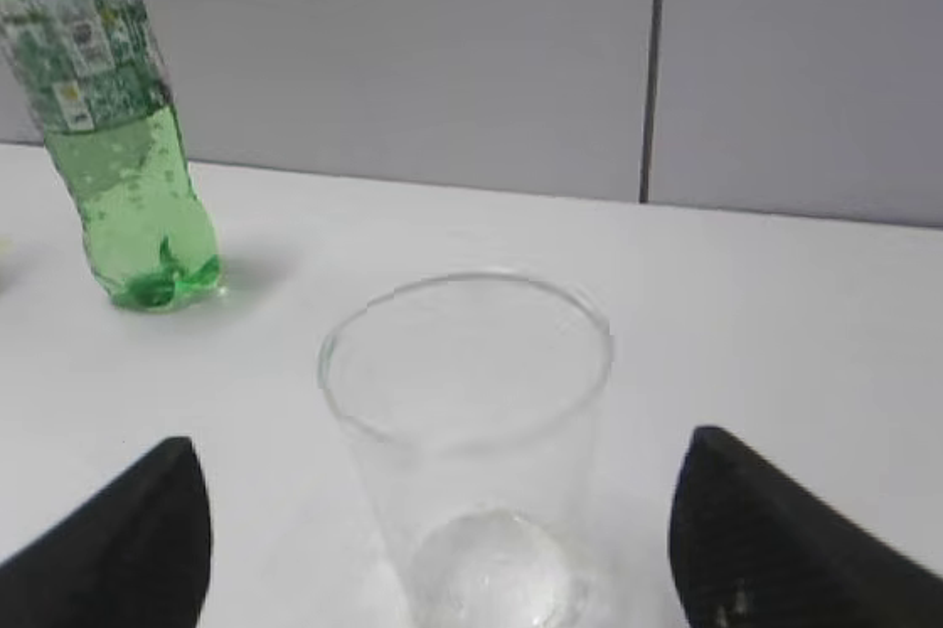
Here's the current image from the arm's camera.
Input: Is it false that the bottle @ (68, 15) sits left of the photo's centre? Return JSON.
Output: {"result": "no"}
Input: If the bottle @ (68, 15) were pushed a little toward the right edge of the frame, would it get farther from the centre? Return JSON.
Output: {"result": "no"}
Input: Picture a shutter sliding down over the image from the top. Which gets covered first: the bottle @ (68, 15) or the cup? Return JSON.
Output: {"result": "the bottle"}
